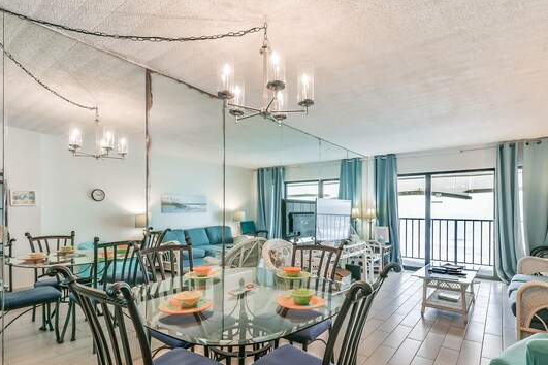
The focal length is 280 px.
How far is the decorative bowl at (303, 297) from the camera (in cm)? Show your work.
Opposite edges: (289, 294), (313, 294)
True size ≈ 13.3 cm
Size in the image = 313 − 289 = 24 px
Depth = focal length × true size / size in the image = 280 × 13.3 / 24 = 155.2 cm
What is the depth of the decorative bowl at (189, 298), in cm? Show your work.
Opposite edges: (173, 299), (201, 297)
True size ≈ 15.3 cm
Size in the image = √((201 − 173)² + (299 − 297)²) = 28 px
Depth = focal length × true size / size in the image = 280 × 15.3 / 28 = 153.0 cm
